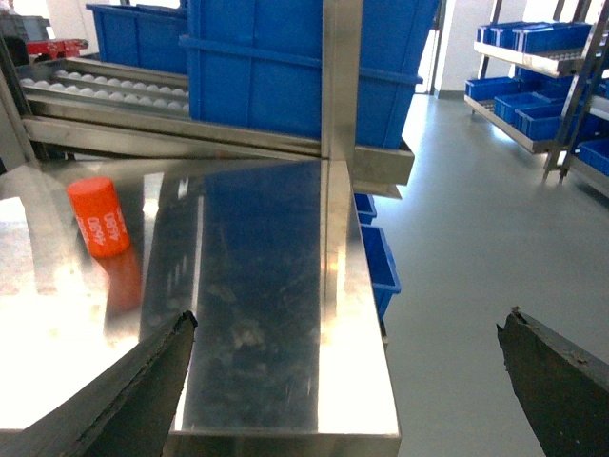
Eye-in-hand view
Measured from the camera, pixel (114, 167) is 70 cm away.
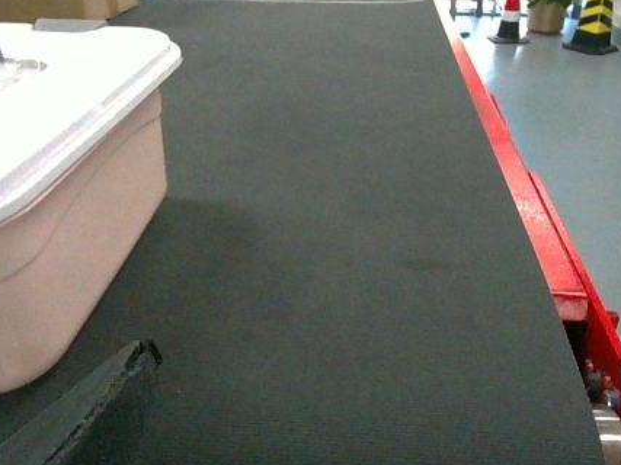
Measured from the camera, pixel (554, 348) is 40 cm away.
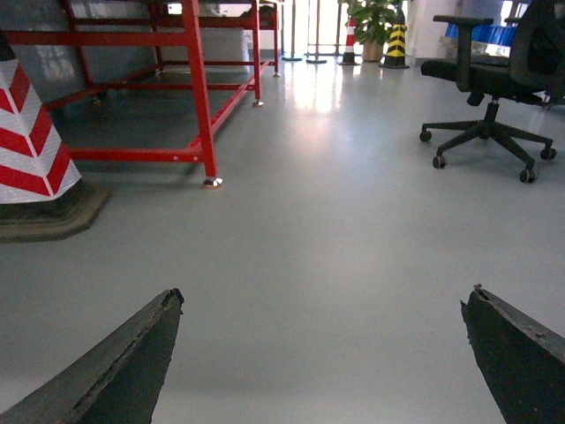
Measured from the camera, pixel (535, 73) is 139 cm away.
